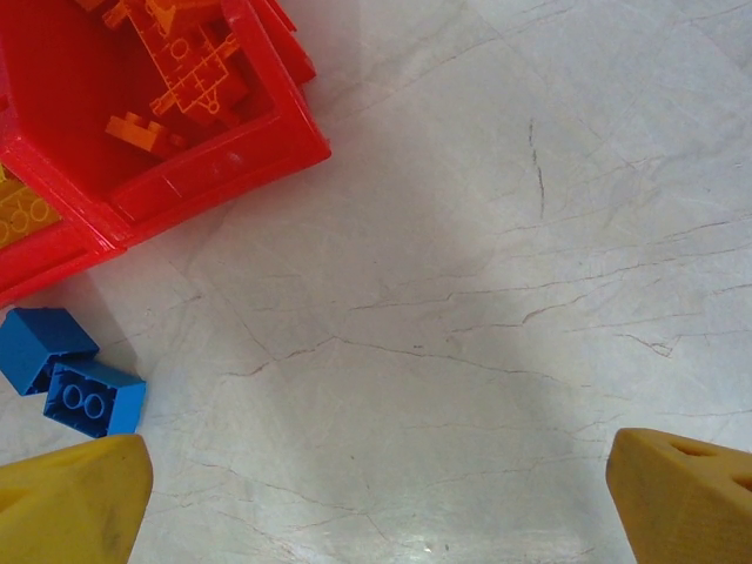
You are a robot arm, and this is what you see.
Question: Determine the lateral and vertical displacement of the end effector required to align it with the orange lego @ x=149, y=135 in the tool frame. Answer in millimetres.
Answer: left: 109, up: 39

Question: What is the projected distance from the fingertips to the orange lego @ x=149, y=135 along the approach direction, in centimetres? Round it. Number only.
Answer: 16

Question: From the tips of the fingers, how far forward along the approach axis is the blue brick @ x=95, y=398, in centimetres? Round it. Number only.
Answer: 13

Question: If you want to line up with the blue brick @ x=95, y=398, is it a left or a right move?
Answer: left

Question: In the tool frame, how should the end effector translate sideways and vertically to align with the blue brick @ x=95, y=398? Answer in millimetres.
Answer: left: 153, down: 95

